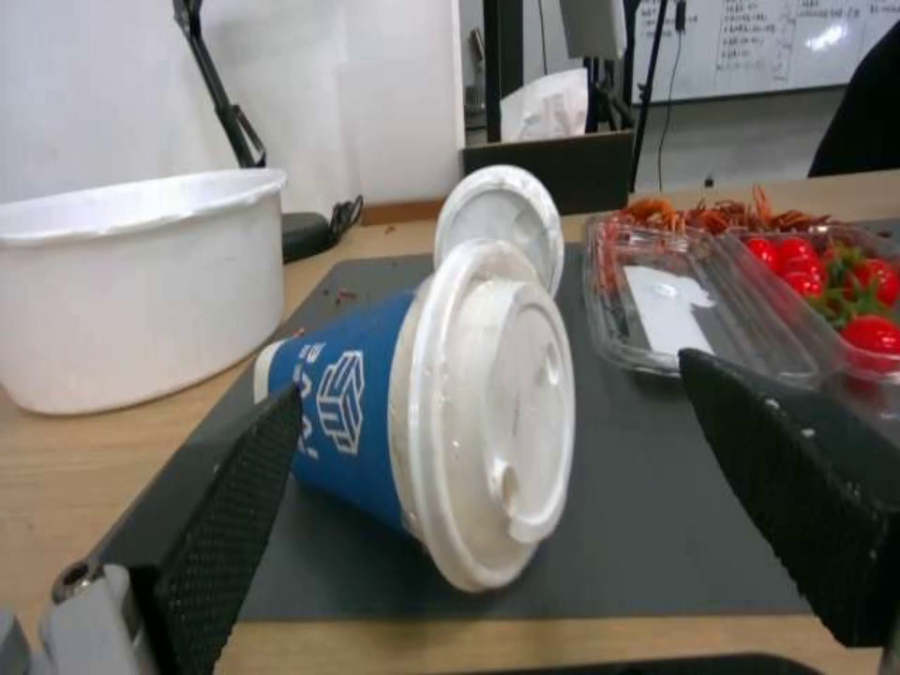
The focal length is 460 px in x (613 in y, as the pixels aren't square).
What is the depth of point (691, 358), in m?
0.116
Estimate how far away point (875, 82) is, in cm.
144.8
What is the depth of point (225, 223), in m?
0.300
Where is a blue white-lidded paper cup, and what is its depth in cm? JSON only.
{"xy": [439, 390], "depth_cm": 12.9}
